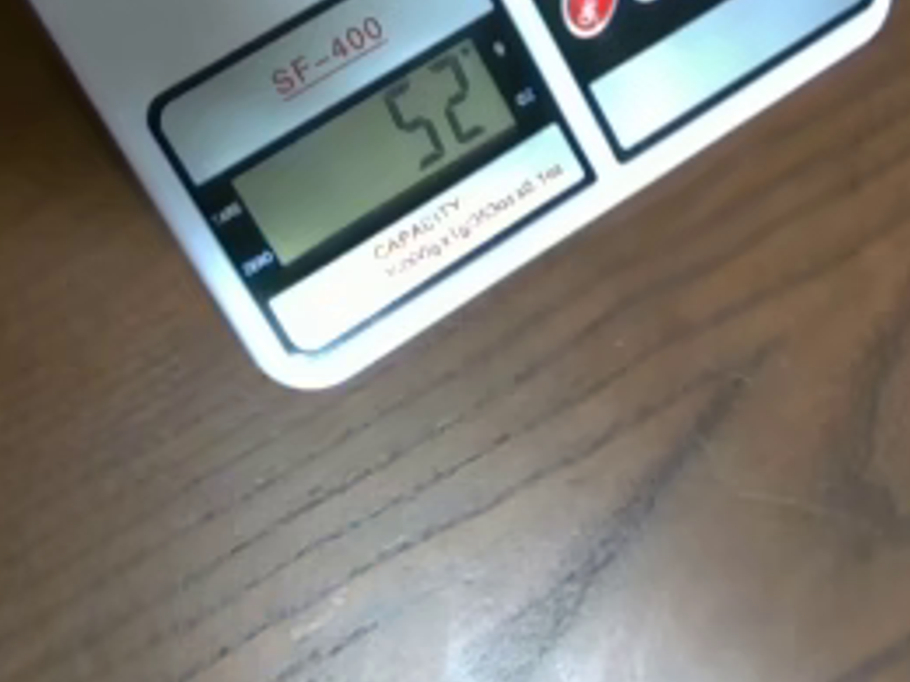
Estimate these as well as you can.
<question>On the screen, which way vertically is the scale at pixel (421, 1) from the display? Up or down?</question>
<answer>up</answer>
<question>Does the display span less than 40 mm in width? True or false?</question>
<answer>true</answer>
